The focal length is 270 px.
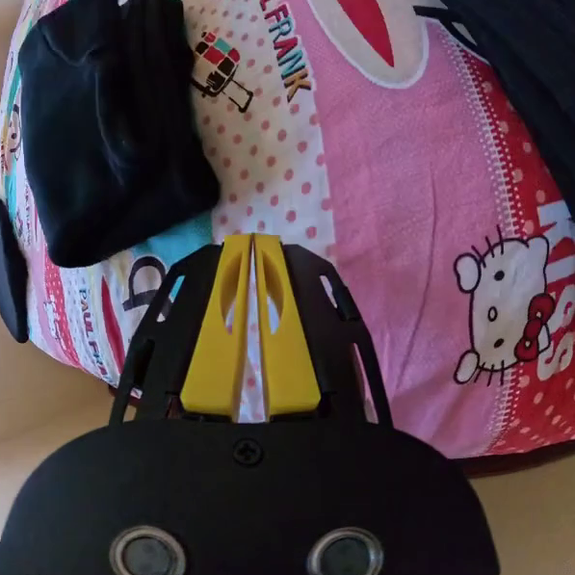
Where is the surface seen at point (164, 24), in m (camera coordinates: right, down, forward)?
(-0.105, -0.238, 0.151)

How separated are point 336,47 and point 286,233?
13.9cm

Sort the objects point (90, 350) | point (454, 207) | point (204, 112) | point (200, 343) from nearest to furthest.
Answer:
point (200, 343)
point (454, 207)
point (204, 112)
point (90, 350)

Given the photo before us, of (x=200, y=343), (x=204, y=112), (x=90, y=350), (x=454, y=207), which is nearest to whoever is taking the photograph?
(x=200, y=343)

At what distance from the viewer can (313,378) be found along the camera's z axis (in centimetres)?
7.1

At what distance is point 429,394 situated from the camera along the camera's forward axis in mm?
152

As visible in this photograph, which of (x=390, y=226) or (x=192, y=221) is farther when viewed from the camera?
(x=192, y=221)

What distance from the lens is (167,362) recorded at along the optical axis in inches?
2.68

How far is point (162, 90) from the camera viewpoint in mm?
166

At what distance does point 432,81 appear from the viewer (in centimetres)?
12.3

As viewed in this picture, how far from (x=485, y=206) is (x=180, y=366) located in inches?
6.54

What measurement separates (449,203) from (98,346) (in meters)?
0.428

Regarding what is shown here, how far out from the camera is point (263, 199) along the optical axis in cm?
18.7

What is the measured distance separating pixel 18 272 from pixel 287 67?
2.475ft

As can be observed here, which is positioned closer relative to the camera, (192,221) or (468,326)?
(468,326)

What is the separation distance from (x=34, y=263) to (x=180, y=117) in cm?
54.1

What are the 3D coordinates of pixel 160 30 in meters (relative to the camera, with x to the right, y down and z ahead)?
(-0.107, -0.227, 0.149)

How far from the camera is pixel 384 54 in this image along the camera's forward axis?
0.129 m

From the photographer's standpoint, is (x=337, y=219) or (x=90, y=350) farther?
(x=90, y=350)

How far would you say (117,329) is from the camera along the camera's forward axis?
29.5 cm

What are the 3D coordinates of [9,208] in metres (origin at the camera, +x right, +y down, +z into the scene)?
(-0.781, -0.192, 0.469)

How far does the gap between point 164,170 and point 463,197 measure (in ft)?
0.698

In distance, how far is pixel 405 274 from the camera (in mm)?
151
